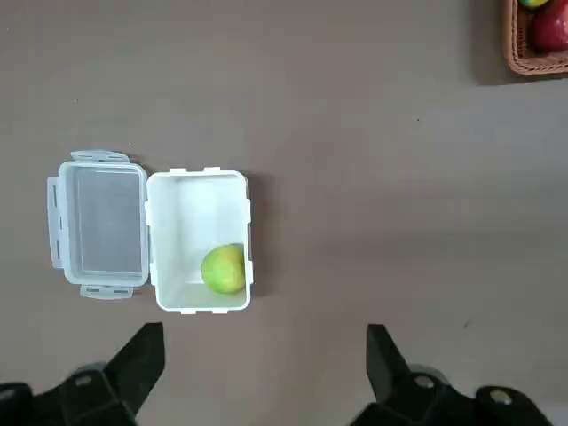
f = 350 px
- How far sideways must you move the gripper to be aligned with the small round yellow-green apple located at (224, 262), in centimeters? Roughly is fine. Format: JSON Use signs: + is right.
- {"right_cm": -10}
